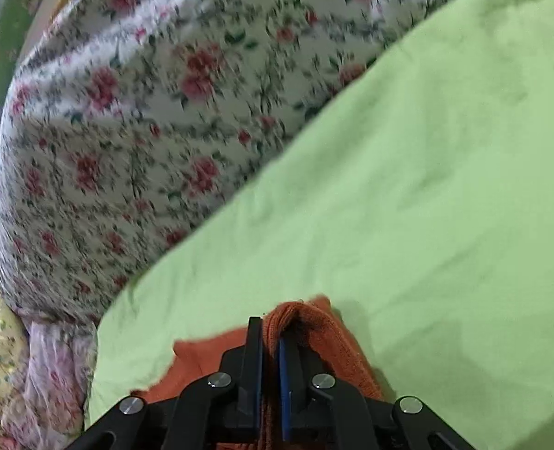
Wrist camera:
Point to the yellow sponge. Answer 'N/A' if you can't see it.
N/A
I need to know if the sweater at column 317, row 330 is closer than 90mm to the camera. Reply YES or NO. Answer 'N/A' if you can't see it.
NO
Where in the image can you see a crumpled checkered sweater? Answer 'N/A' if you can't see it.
N/A
